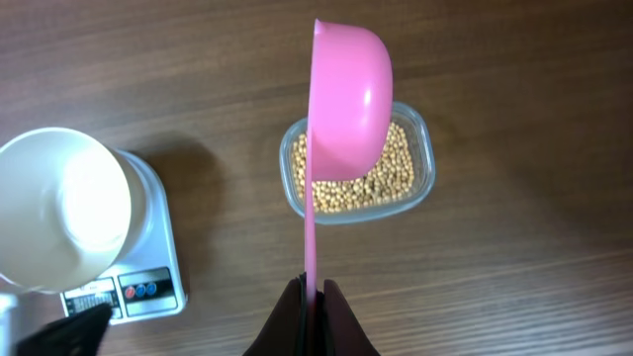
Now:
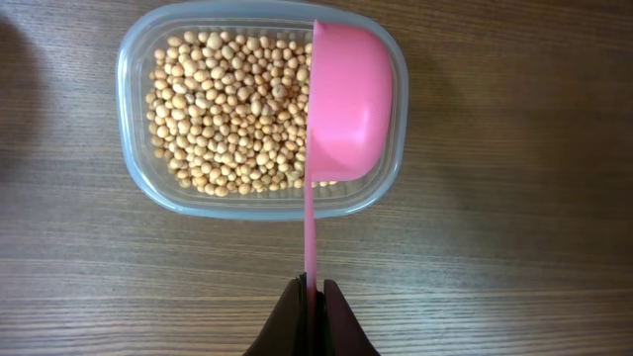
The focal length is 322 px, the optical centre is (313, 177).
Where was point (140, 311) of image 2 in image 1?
hidden
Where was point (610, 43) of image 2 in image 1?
[554, 75]
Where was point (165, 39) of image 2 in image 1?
[298, 136]
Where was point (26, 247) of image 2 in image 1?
[218, 281]
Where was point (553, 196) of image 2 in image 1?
[562, 179]
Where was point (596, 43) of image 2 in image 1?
[545, 77]
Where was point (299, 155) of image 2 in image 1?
[376, 182]
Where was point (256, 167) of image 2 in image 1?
[354, 192]
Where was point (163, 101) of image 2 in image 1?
[301, 166]
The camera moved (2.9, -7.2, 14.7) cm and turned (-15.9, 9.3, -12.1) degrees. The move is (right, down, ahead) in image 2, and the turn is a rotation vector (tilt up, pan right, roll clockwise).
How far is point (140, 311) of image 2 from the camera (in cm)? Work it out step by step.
Same point in image 1: hidden, so can't triangulate
Depth by eye: about 27.8 cm
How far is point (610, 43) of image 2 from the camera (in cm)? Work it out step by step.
Same point in image 1: (554, 75)
Lens distortion: small
Without the rotation = (554, 75) rotated by (15.9, -9.3, 12.1) degrees = (525, 34)
Shift in x = 525 - 610 = -85 px
Pixels from centre = 525 - 313 = 212 px
Depth = (focal length * move right - pixels from centre * move ahead) / shift = (322 * 2.9 - 212 * 14.7) / (-85) = (933.8 - 3116.4) / (-85) = -2182.6 / (-85) = 25.7 cm
